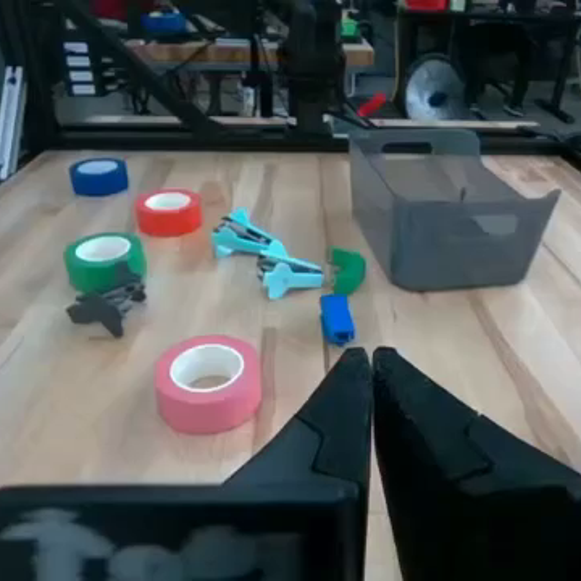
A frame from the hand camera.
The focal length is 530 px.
How far should the jaws open to grab the pink tape roll located at (x=202, y=410)?
Answer: 5.9 centimeters
If you measured straight from the grey bin located at (x=451, y=226) to the pink tape roll located at (x=202, y=410) with a ruler, what would you get?
Answer: 22.5 centimeters
Tell which is farther away: the grey bin located at (x=451, y=226) or the pink tape roll located at (x=202, y=410).
Answer: The grey bin
